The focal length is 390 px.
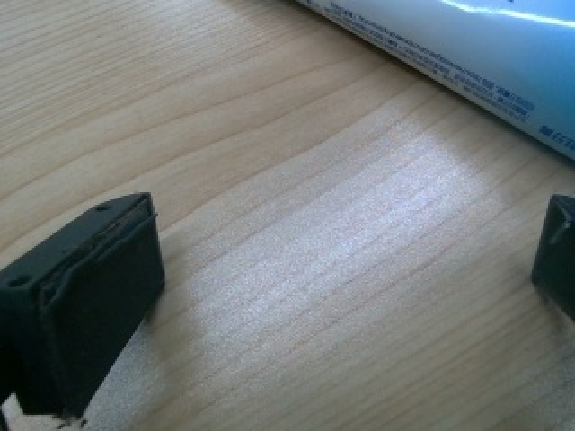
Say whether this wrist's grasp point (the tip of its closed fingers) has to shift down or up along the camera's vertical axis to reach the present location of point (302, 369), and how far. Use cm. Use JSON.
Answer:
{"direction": "down", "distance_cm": 2.8}

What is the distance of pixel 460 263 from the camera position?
98 mm

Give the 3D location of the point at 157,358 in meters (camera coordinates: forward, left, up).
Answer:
(0.094, 0.030, -0.034)

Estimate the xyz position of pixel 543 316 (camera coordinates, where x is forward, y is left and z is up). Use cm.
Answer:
(9.1, -6.4, -2.5)

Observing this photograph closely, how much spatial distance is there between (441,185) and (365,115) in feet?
0.102

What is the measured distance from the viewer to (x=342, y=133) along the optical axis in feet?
0.376

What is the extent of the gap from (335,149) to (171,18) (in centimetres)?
7.5

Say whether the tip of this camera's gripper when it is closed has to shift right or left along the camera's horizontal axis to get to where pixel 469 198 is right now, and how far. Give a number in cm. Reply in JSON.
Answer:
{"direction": "right", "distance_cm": 3.1}

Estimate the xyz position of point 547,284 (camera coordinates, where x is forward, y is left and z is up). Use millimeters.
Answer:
(87, -62, -17)

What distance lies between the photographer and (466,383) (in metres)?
0.087

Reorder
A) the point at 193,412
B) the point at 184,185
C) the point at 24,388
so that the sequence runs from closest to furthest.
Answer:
the point at 24,388, the point at 193,412, the point at 184,185

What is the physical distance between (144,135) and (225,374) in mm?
71

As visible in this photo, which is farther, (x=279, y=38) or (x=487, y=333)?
(x=279, y=38)

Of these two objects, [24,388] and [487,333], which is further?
[487,333]

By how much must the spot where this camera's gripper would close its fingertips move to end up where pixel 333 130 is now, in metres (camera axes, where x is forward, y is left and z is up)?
(0.003, 0.006, 0.033)

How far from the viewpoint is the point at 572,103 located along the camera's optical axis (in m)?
0.087

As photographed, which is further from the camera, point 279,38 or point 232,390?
point 279,38

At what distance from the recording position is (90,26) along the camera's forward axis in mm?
137

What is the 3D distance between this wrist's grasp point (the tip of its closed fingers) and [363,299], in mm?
21

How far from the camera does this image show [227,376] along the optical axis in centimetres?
9.2

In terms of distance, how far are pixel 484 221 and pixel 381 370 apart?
0.048m

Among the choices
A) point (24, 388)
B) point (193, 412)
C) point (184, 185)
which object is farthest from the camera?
point (184, 185)

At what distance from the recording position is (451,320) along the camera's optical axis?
0.093m

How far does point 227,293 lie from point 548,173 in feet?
0.315

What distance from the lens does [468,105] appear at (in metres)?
0.116

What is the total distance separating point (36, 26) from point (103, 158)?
0.200 feet

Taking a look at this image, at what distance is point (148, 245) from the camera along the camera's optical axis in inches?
3.33
